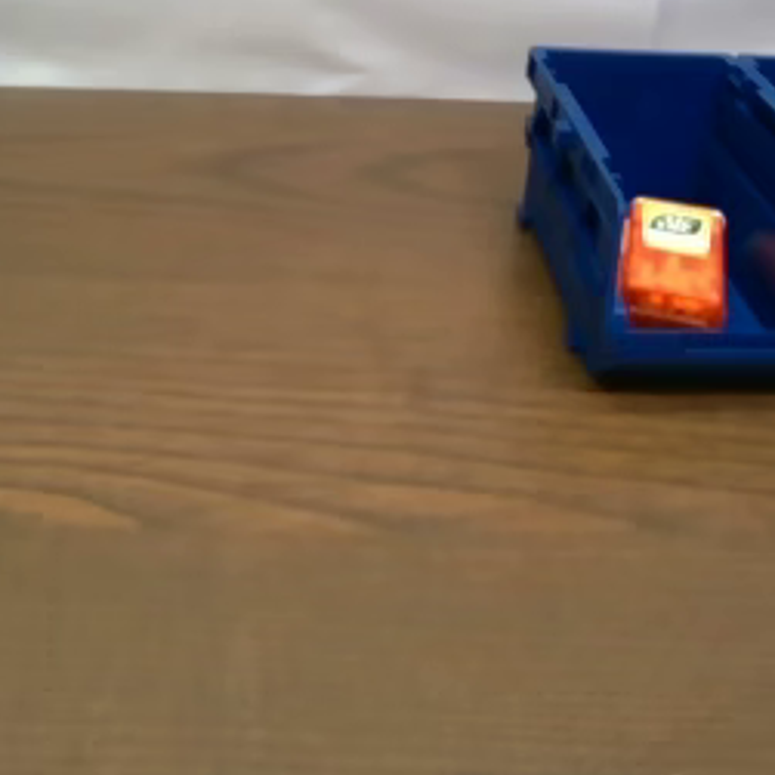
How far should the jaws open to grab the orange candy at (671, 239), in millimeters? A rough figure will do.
39 mm.
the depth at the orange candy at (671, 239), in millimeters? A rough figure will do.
394 mm.
